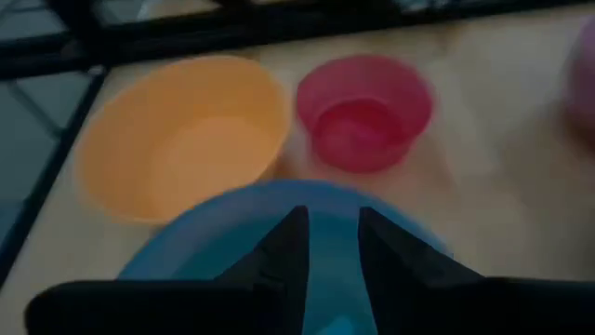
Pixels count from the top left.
- How far does the camera sit from the point at (501, 221), in m? Number only.
= 0.231
- quick q: the point at (323, 14) farther from cam than the point at (556, 152)?
= Yep
- Who's closer to the camera, the point at (138, 46) or the point at (427, 90)?
= point at (427, 90)
- Which is the more faraway one, the point at (207, 251) or the point at (113, 103)?
= point at (113, 103)
